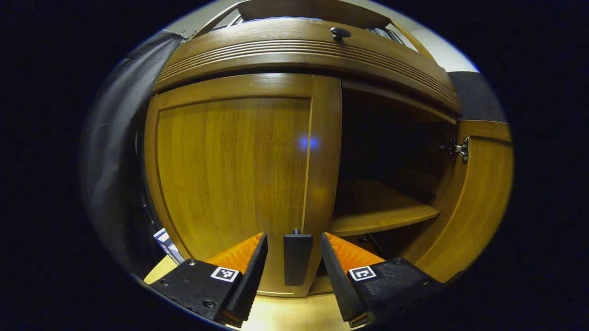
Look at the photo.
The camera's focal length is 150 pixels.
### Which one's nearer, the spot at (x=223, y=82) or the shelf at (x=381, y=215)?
Closer: the spot at (x=223, y=82)

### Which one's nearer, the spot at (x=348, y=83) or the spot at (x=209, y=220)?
Closer: the spot at (x=348, y=83)

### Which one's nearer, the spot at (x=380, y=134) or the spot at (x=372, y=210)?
Closer: the spot at (x=372, y=210)

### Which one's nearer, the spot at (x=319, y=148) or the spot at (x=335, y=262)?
Closer: the spot at (x=335, y=262)

